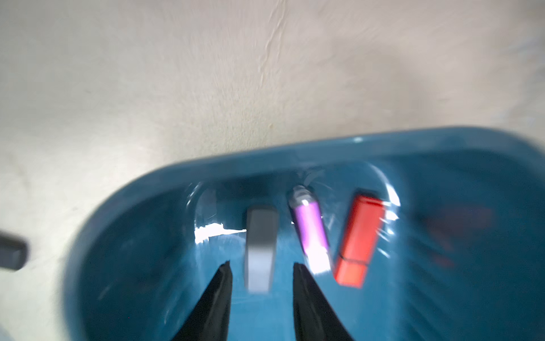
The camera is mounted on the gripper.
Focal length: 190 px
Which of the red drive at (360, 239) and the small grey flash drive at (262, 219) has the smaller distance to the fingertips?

Nearer: the small grey flash drive

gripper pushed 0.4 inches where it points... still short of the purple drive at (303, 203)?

Yes.

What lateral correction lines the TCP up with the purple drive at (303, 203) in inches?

0.8 inches to the right to line up with the purple drive at (303, 203).

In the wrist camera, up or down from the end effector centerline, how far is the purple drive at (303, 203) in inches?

0.9 inches up in the tool frame.

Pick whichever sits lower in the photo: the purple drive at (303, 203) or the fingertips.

In the photo, the fingertips appear lower than the purple drive at (303, 203).

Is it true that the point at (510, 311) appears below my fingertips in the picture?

Yes.

